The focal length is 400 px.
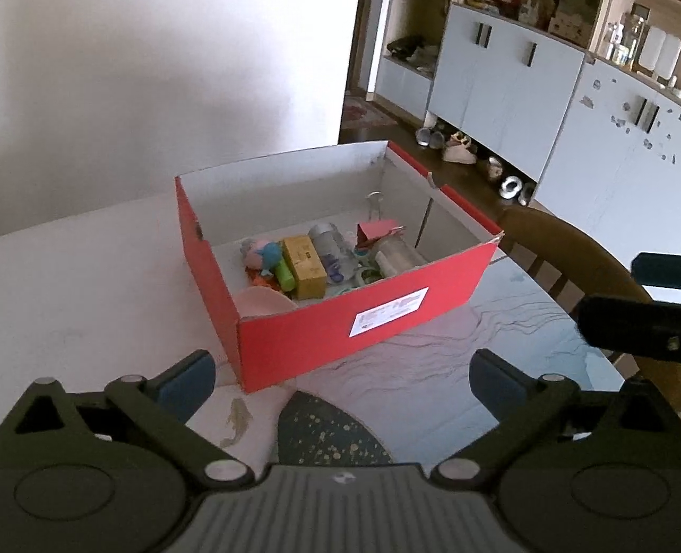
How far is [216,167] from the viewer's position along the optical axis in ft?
1.329

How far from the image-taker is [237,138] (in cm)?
123.2

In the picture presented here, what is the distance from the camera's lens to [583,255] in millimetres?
555

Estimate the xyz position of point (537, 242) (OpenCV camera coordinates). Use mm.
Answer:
(332, -54, 611)

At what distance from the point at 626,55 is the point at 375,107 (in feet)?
6.485

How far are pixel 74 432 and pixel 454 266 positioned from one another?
1.137 ft

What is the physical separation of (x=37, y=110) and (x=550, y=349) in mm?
1281

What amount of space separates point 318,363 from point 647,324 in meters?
0.302

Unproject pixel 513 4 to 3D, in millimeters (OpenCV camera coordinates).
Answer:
(1123, -1743, 1940)

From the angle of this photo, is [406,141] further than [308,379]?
Yes

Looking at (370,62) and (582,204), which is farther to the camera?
(370,62)

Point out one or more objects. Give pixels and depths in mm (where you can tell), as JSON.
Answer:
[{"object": "clear bottle", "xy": [334, 250]}, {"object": "table", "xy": [55, 287], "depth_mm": 390}, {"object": "pink binder clip", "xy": [378, 230], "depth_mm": 452}, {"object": "wooden chair", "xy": [560, 245], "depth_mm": 581}, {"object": "red box", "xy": [332, 324], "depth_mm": 322}, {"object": "yellow block", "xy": [304, 266], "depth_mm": 422}]

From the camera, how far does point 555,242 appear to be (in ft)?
1.924

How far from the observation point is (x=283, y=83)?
3.853 ft

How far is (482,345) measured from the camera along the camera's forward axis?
0.419 meters

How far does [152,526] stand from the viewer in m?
0.044

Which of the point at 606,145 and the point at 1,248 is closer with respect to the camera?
the point at 1,248

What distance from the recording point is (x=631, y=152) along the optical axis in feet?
4.756
